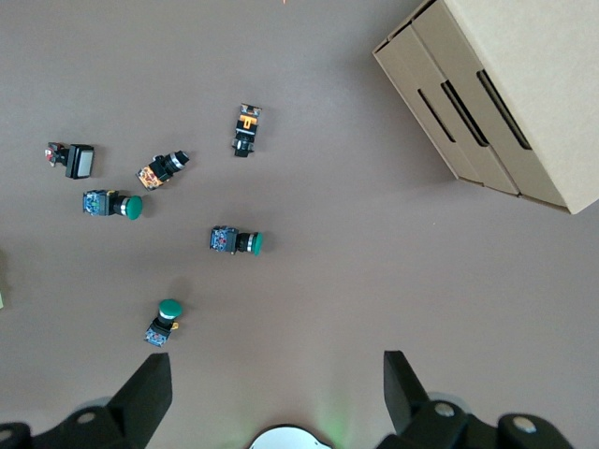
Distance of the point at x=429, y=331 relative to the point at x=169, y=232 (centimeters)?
About 49.0 centimeters, straight-line.

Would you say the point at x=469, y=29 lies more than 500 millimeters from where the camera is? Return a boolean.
False

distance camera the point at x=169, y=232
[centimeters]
The point at x=169, y=232 sits about 59.4 centimeters away.

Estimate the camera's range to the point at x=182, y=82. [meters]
0.535 meters.

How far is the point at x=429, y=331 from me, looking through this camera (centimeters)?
66.1 centimeters.

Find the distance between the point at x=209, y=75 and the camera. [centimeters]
Roughly 53.4 centimeters.

